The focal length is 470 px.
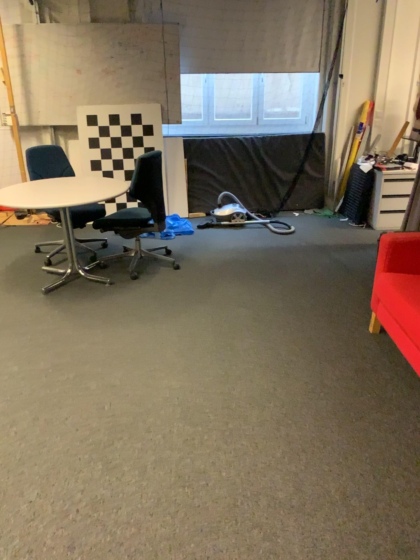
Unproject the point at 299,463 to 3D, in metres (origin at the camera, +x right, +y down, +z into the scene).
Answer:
(0.37, 0.78, 1.92)

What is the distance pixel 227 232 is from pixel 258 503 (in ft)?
11.1

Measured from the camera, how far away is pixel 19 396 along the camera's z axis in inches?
92.9

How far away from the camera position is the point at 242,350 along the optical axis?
276cm

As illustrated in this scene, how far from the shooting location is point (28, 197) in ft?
11.1

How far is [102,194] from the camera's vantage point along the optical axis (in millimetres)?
3521

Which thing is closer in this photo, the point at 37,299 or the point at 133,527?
the point at 133,527

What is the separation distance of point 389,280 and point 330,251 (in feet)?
5.76

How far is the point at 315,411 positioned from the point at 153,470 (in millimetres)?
820

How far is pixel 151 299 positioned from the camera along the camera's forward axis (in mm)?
3400

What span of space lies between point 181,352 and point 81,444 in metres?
0.86

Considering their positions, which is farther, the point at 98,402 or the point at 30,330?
the point at 30,330

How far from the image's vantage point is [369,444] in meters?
2.02

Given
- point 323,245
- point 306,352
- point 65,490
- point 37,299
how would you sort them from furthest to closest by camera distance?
1. point 323,245
2. point 37,299
3. point 306,352
4. point 65,490

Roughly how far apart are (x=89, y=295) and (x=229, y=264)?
4.02ft

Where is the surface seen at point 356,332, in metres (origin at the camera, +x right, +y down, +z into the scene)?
(0.93, 0.37, 2.92)

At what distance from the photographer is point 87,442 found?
2053mm

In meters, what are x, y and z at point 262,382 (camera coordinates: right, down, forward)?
(0.28, 0.57, 2.45)

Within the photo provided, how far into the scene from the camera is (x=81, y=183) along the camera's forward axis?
3.75m

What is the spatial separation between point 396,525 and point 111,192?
110 inches

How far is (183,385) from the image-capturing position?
244 centimetres

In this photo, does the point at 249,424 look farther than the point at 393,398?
No

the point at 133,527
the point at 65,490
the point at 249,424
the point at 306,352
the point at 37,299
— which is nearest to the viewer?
the point at 133,527
